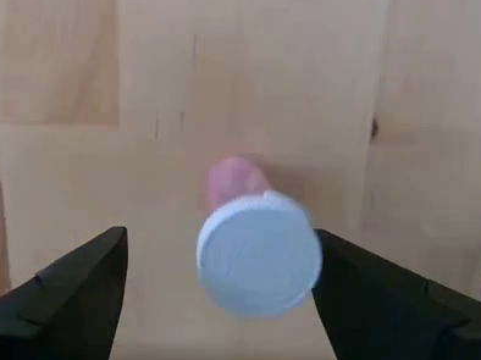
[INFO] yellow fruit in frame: no
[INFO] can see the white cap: yes
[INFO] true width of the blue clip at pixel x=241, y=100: blue clip not visible
